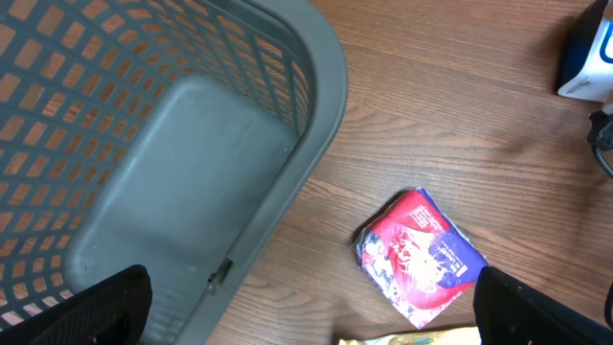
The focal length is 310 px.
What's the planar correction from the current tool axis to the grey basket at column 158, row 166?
left: 0.219 m, then down: 0.119 m
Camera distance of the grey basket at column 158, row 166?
0.456 m
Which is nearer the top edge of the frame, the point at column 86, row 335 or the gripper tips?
the gripper tips
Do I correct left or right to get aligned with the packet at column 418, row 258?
right
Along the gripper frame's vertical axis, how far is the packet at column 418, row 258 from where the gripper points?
down: 0.187 m
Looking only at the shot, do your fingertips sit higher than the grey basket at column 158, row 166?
no
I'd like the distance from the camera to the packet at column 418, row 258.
0.377 m
